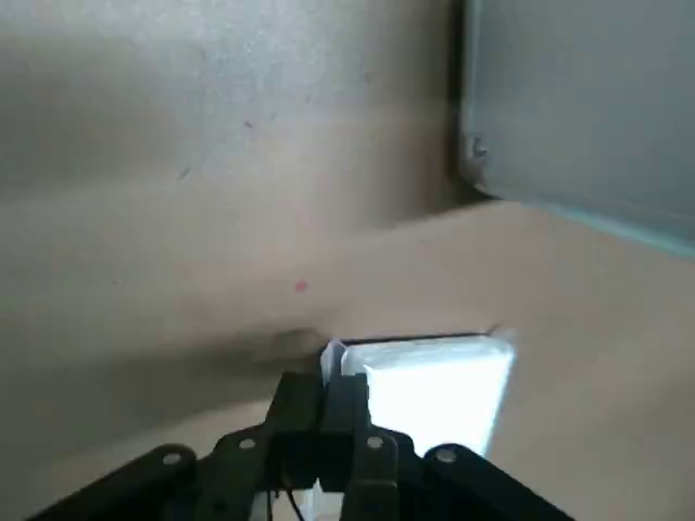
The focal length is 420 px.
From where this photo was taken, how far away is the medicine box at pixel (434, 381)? About 195 millimeters.
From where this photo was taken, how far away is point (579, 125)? About 122 millimeters.
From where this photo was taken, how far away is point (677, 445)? About 410 millimeters.
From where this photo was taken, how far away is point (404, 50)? About 146 millimeters.
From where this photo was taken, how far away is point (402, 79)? About 149 millimeters.
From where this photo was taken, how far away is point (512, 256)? About 208 millimeters.
